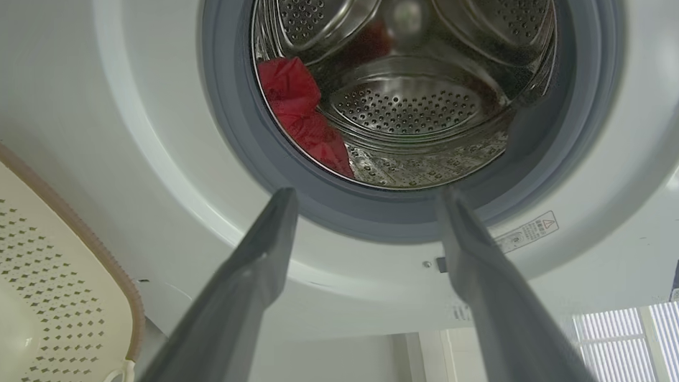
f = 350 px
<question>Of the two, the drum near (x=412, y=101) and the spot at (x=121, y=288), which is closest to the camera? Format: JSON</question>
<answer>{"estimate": "spot at (x=121, y=288)"}</answer>
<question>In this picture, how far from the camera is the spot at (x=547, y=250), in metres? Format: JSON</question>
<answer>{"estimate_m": 0.354}</answer>
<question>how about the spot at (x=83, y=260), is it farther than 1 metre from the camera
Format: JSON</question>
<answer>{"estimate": false}</answer>
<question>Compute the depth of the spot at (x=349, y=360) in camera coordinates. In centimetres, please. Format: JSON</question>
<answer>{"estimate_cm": 120.3}</answer>
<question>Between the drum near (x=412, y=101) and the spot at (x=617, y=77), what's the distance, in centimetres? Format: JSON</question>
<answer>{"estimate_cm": 47.6}</answer>
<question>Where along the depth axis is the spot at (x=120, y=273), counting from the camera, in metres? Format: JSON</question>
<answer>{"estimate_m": 0.410}</answer>
